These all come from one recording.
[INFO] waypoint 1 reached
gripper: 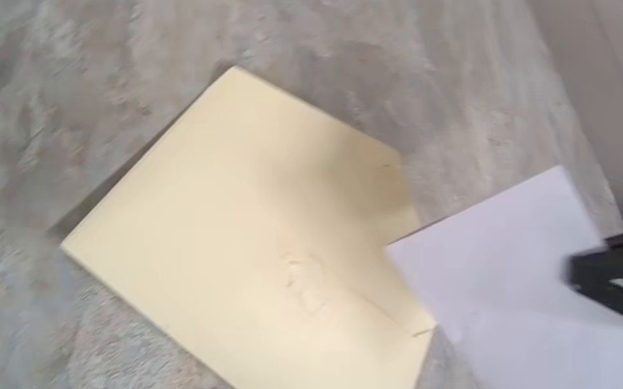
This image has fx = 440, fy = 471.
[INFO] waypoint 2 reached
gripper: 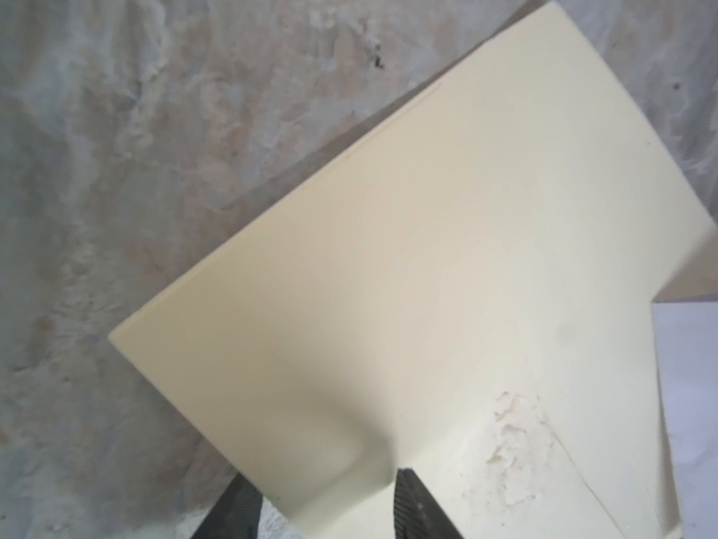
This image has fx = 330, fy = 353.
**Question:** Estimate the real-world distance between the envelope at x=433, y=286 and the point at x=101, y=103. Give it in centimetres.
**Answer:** 8.9 cm

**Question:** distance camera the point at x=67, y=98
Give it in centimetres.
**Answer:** 6.5 cm

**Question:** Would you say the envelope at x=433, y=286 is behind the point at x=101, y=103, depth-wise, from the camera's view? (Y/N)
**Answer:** Y

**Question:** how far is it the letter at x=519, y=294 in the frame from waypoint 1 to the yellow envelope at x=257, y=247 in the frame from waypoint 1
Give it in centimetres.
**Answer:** 13.7 cm

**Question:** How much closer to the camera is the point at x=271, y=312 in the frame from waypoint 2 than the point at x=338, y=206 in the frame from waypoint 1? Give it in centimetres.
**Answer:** 20.2 cm

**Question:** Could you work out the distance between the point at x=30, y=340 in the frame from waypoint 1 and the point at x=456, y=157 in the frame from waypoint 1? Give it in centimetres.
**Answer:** 32.3 cm

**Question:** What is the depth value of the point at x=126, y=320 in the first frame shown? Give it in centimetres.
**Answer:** 20.4 cm

